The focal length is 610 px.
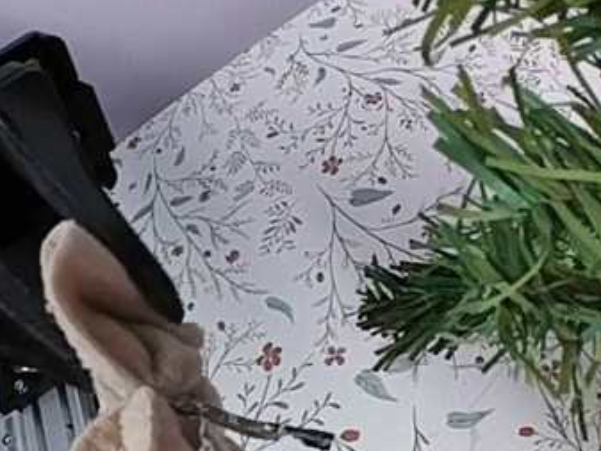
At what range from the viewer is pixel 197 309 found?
1.444ft

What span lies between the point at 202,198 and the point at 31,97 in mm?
370

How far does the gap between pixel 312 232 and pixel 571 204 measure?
1.163ft

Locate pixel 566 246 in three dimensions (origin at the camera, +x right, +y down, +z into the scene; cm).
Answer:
(4.2, 0.2, 9.0)

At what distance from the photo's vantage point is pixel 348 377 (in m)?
0.356

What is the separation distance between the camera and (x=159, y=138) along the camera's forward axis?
0.608m

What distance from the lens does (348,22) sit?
0.594 meters

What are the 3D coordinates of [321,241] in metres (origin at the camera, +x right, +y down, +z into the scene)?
(0.015, 0.011, 0.433)

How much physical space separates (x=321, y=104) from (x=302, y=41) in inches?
4.41

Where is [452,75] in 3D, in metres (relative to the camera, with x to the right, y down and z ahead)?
(0.126, -0.123, 0.482)

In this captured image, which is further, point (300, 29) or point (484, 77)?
point (300, 29)

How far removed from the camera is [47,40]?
17.5cm

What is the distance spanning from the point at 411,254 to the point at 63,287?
1.011 ft

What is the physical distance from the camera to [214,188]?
0.521 m

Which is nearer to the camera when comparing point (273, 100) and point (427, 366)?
point (427, 366)

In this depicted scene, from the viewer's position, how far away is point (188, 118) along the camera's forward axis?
60.8 cm

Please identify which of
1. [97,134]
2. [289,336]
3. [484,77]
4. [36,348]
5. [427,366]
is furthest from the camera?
[484,77]

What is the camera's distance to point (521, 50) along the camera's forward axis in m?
0.466

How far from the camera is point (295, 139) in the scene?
0.513m

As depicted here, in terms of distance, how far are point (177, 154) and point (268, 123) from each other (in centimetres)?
9.7

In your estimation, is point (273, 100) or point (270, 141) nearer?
point (270, 141)

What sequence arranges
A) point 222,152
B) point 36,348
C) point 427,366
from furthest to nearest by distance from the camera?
point 222,152, point 427,366, point 36,348
